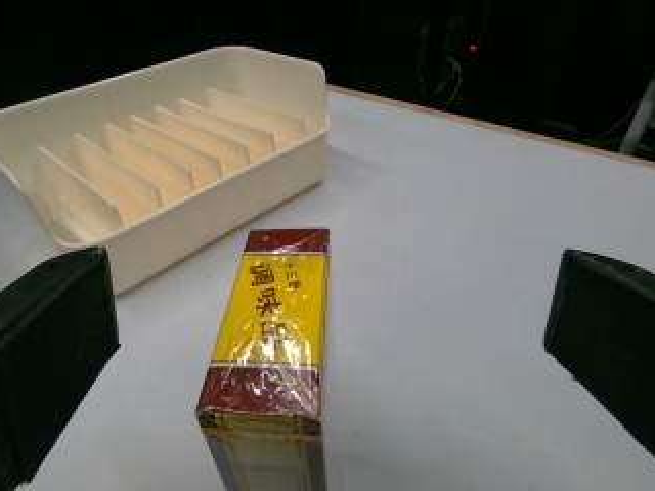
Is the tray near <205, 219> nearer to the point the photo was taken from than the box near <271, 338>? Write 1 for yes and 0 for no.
0
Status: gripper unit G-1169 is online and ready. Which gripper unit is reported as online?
G-1169
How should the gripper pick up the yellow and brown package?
Grip its sides gently, without crushing it
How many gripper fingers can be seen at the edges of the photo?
two
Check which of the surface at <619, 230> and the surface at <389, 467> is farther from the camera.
The surface at <619, 230>
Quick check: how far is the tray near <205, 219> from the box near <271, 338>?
Roughly 21.2 centimetres
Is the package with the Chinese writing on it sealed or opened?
sealed
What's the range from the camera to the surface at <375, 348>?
Roughly 24.0 centimetres
